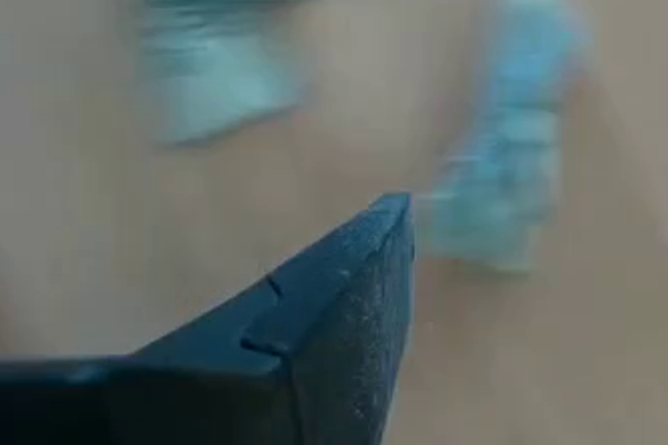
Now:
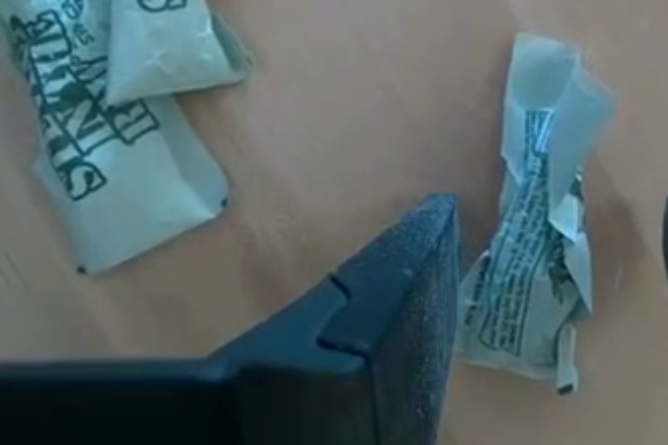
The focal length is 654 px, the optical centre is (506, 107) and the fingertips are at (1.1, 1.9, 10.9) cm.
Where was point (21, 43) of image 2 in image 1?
out of view
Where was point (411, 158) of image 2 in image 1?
[448, 73]
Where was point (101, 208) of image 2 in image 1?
[193, 88]
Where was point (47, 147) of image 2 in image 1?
[153, 35]
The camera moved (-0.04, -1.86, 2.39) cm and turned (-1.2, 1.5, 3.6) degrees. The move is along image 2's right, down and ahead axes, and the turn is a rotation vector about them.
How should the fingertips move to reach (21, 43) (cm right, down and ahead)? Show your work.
Same point in image 1: out of view, so can't triangulate
Estimated depth ≈ 10.6 cm
Right of the camera ≈ -8.0 cm
Down from the camera ≈ -1.1 cm
Offset = (right, down, depth) - fingertips = (-8.0, -1.1, 10.6) - (1.1, 1.9, 10.9) = (-9.1, -3.0, -0.3) cm
Between the fingers? no
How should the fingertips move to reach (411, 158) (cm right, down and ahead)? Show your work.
Same point in image 1: (448, 73)
Lens distortion: small
Without the rotation = (448, 73) rotated by (1.2, -1.5, -3.6) degrees = (428, 63)
Shift in y = 63 - 158 = -95 px
Pixels from centre = 63 - 107 = -44 px
Depth = (focal length × move down - pixels from centre × move ahead) / shift = (654 × (-1.86) - (-44) × 2.39) / (-95) = (-1216.44 - (-105.16)) / (-95) = -1111.28 / (-95) = 11.7 cm
Right of the camera = (x - centre x) × depth / focal length = (411 - 506) × 11.7 / 654 = -1.7 cm
Down from the camera = (y - centre y) × depth / focal length = (158 - 107) × 11.7 / 654 = 0.9 cm
Offset = (right, down, depth) - fingertips = (-1.7, 0.9, 11.7) - (1.1, 1.9, 10.9) = (-2.8, -1.0, 0.8) cm
Between the fingers? maybe
